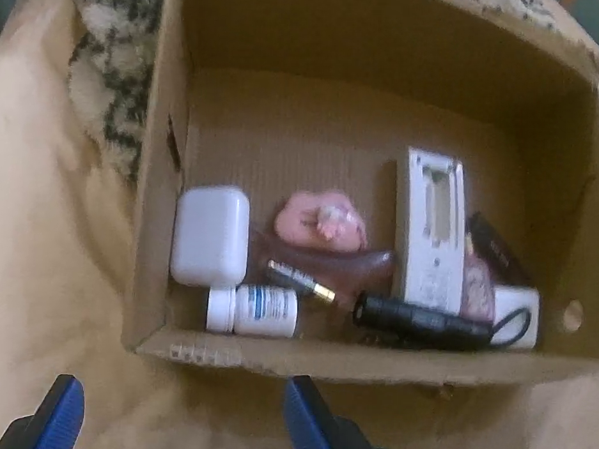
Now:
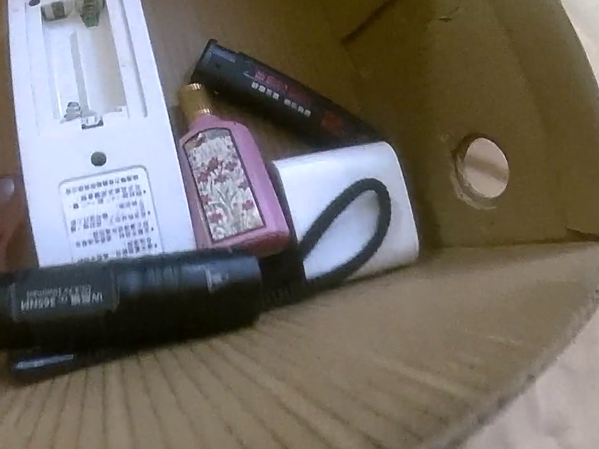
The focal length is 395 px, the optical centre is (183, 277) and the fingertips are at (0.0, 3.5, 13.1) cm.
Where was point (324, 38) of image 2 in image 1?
[523, 220]
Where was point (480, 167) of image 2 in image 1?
[572, 313]
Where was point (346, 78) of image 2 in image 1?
[527, 246]
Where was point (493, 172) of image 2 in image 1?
[582, 315]
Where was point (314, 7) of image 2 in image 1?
[523, 198]
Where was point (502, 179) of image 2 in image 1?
[578, 321]
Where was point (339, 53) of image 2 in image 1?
[527, 231]
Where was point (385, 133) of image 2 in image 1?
[536, 282]
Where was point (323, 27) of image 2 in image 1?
[524, 213]
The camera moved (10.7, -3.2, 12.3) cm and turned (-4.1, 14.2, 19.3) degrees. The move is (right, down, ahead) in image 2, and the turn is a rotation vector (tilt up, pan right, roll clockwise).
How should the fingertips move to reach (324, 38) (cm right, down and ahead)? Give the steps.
In image 1: (523, 220)
Lens distortion: too large to triangulate
Depth by eye ≈ 13.7 cm
Right of the camera ≈ 6.0 cm
Down from the camera ≈ -10.1 cm
From the fingertips = (right, down, depth) − fingertips = (6.0, -10.1, 13.7) − (0.0, 3.5, 13.1) = (6.0, -13.6, 0.6) cm
Would the fingertips close on that exact spot? no
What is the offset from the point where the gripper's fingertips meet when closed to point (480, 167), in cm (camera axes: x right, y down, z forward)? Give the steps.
In image 1: (572, 313)
Lens distortion: too large to triangulate
Depth by eye ≈ 15.4 cm
Right of the camera ≈ 15.2 cm
Down from the camera ≈ -5.6 cm
From the fingertips = (right, down, depth) − fingertips = (15.2, -5.6, 15.4) − (0.0, 3.5, 13.1) = (15.2, -9.1, 2.3) cm
Would the fingertips close on that exact spot? no
